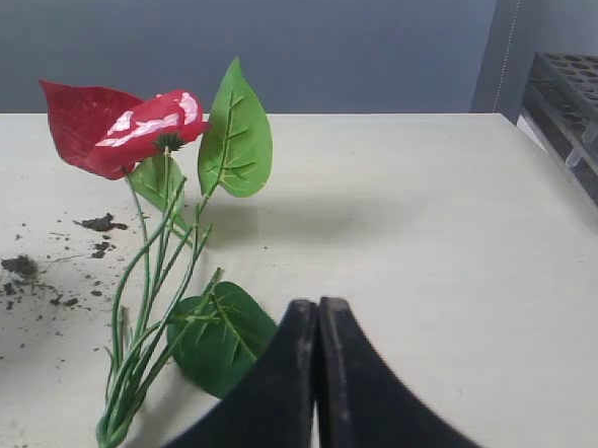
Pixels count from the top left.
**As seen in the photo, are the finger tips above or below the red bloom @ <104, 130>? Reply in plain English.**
The finger tips appear below the red bloom @ <104, 130> in the photo.

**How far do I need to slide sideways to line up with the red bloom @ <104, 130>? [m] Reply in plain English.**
With respect to the gripper tips, the lateral displacement of the red bloom @ <104, 130> is 0.178 m to the left.

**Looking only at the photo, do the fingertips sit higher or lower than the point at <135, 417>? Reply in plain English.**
In the photo, the fingertips appear higher than the point at <135, 417>.

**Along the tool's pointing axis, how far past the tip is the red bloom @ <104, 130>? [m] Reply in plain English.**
Moving straight along its axis, the tool tip reaches the level of the red bloom @ <104, 130> after 0.320 m.

